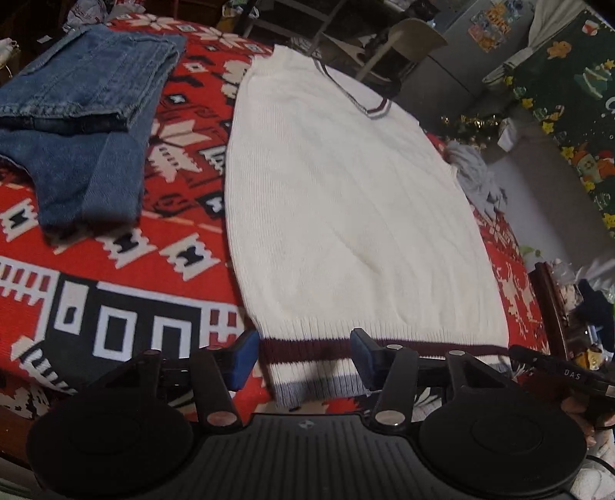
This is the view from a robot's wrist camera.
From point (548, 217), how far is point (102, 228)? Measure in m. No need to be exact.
1.59 metres
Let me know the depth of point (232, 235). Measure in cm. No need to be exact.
19 centimetres
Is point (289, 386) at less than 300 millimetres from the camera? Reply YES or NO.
YES
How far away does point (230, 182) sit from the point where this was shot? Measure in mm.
205 millimetres
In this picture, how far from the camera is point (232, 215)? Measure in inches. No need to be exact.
8 inches
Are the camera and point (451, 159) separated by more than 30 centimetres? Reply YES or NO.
YES
